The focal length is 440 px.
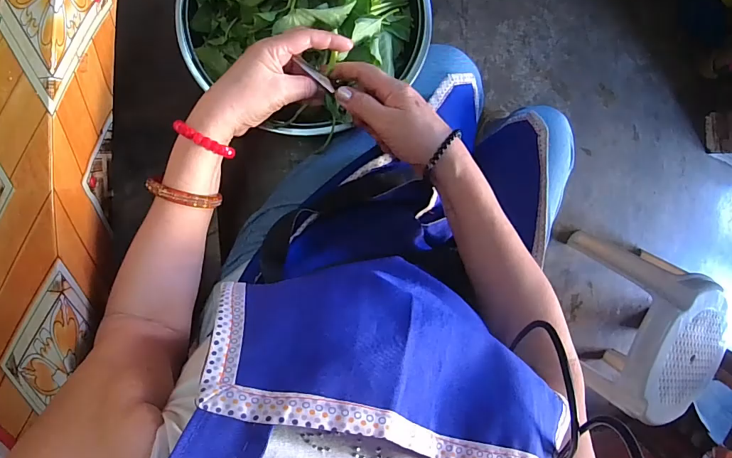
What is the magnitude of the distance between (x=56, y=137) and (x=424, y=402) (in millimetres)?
331

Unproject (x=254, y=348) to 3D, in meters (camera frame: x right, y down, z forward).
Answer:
(-0.052, 0.059, 0.204)

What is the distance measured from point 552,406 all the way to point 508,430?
0.06m

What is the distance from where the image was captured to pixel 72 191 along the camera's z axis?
31.4 centimetres

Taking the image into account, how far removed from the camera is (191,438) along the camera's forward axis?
162 millimetres

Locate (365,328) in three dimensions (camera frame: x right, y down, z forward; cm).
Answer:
(0.1, 5.0, 21.7)

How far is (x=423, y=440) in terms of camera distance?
20.0 centimetres

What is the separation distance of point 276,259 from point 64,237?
0.19 meters

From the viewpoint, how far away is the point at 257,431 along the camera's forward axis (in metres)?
0.17

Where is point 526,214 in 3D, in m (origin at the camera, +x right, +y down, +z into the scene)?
(0.201, -0.013, 0.515)

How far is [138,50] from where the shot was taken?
926mm

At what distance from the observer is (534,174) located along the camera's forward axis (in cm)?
50.4

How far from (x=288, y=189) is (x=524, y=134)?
29.9cm

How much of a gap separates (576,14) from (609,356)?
3.271 ft

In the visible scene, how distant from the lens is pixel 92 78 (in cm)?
32.8

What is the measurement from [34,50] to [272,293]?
0.28m

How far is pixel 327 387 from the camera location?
0.625ft

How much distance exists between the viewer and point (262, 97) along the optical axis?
13.94 inches
